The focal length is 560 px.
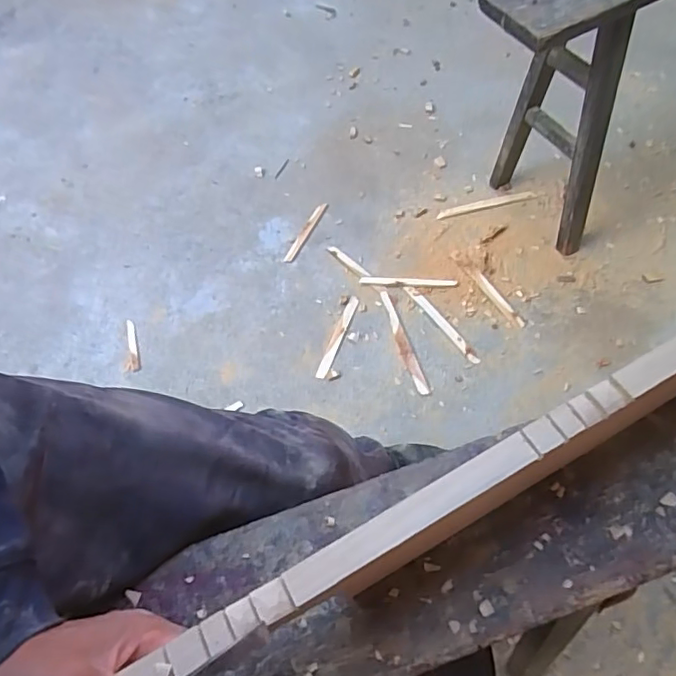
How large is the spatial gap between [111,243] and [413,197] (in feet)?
2.54

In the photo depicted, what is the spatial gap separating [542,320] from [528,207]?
1.173 feet

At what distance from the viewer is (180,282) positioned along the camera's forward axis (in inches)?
52.86

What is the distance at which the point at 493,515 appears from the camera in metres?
0.46

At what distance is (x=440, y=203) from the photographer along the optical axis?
1.44m

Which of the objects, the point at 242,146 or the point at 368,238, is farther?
the point at 242,146

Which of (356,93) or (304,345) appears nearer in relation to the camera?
(304,345)

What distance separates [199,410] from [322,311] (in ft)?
2.54

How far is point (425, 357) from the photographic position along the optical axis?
1184 mm

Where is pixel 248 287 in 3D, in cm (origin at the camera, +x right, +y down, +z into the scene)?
(-21.1, -11.9, 133.1)

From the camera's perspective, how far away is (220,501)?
1.534ft

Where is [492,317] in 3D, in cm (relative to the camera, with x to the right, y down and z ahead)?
(33.7, -4.5, 122.9)

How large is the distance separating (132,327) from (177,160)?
575 millimetres

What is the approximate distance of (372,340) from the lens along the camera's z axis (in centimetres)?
121.0

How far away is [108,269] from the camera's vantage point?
1373mm

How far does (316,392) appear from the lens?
1.14 metres

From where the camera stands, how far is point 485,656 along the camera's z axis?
0.52 metres

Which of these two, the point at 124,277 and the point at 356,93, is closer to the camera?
the point at 124,277

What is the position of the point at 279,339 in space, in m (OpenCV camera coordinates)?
(-0.126, 0.003, 1.219)

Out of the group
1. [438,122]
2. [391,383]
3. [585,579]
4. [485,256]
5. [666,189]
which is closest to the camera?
[585,579]

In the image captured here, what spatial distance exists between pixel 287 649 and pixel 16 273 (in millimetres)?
1328

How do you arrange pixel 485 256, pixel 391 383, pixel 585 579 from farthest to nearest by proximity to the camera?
1. pixel 485 256
2. pixel 391 383
3. pixel 585 579

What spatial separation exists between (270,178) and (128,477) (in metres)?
1.20
